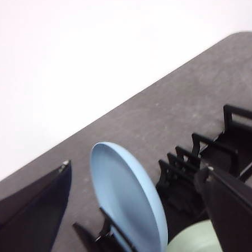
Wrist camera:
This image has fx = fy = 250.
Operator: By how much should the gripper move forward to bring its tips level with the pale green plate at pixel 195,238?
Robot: Around 7.9 in.
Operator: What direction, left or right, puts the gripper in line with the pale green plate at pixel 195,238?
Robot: Right.
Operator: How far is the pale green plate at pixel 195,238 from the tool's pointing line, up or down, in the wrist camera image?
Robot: Down: 9.9 in.
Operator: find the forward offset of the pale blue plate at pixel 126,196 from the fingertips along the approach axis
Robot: Around 9.4 in.
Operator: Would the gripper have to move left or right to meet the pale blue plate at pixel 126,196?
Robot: Left.
